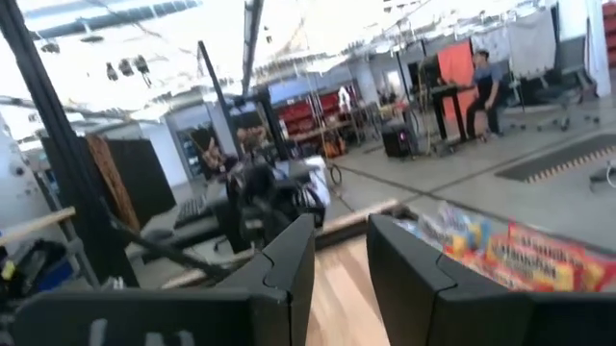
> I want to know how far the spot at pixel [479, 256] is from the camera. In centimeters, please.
45.9cm, roughly.
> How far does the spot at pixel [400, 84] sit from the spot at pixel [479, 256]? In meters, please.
Straight line: 5.111m.
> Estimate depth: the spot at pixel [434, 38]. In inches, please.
193.6in, roughly.
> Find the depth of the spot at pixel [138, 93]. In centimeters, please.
449.2cm from the camera.
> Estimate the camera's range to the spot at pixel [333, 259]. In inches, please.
Close to 28.9in.
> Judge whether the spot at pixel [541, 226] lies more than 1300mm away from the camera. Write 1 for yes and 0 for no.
1
